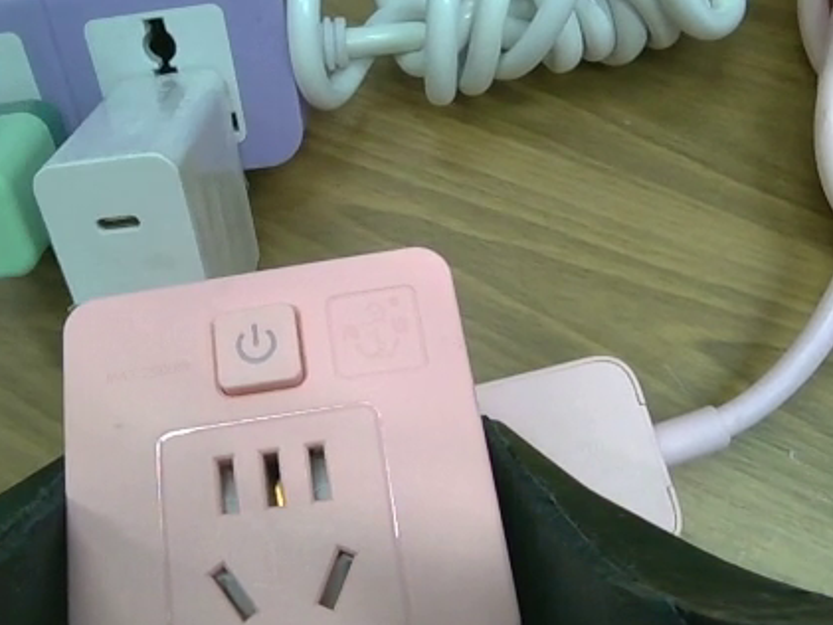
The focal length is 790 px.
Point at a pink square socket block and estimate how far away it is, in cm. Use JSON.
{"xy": [283, 523], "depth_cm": 10.8}
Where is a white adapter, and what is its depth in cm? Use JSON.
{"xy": [143, 202], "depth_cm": 14.9}
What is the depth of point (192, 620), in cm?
10.5
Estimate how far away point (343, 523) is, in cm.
10.8
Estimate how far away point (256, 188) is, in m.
0.210
